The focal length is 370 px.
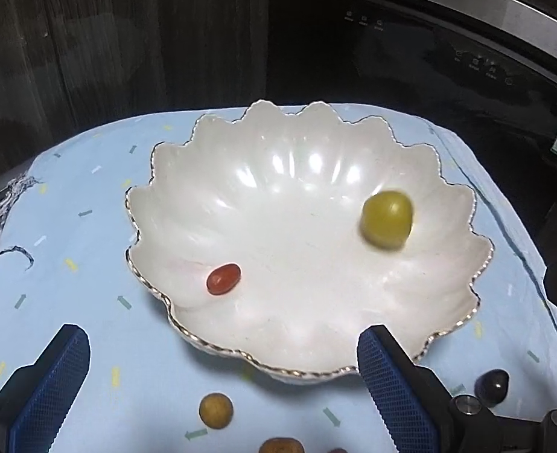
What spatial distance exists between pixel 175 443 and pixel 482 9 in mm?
582

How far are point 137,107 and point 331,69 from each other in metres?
0.349

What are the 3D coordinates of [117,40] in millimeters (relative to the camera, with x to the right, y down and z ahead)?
(-235, -288, 474)

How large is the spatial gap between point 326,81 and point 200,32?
246mm

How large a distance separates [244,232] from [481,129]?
41.3 cm

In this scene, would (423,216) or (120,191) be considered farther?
(120,191)

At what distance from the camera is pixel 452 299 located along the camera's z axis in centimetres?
24.5

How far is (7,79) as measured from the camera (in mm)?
368

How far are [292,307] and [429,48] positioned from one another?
1.446 feet

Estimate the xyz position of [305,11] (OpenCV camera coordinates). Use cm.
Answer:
(6.1, -37.8, 57.6)

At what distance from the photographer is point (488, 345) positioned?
0.267 metres

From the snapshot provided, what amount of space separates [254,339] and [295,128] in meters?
0.221

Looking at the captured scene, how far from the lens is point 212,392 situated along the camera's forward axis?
0.221 metres

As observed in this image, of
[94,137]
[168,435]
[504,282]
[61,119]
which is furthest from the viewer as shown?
[61,119]

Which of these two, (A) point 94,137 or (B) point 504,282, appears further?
(A) point 94,137

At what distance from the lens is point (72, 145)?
408 mm

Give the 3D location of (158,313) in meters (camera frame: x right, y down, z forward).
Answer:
(-0.092, 0.068, 0.270)

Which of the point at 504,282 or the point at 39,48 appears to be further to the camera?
the point at 39,48

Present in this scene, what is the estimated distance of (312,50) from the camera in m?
0.622

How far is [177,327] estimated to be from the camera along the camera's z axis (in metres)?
0.191

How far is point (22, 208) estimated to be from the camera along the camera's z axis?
0.322 m

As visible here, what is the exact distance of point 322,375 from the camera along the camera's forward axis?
183 millimetres

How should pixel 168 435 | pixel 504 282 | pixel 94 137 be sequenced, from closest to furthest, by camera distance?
pixel 168 435 → pixel 504 282 → pixel 94 137
